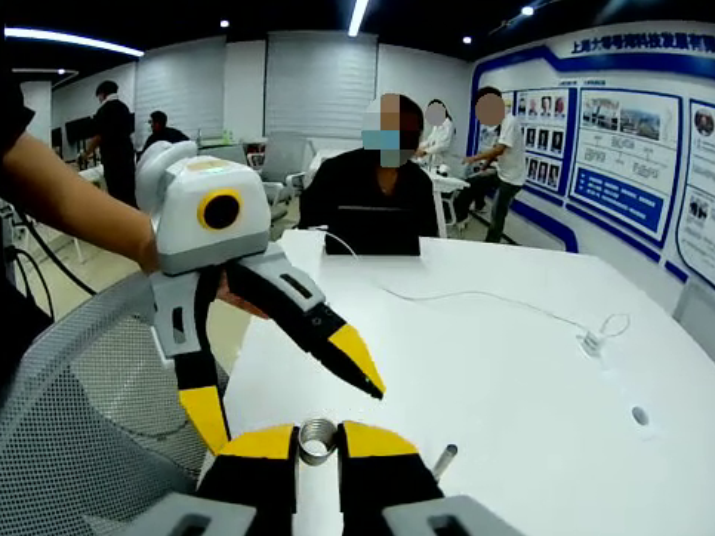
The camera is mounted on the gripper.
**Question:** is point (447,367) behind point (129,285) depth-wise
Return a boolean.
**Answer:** True

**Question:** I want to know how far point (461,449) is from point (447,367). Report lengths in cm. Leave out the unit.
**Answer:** 13.3

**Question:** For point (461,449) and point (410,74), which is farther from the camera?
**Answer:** point (410,74)

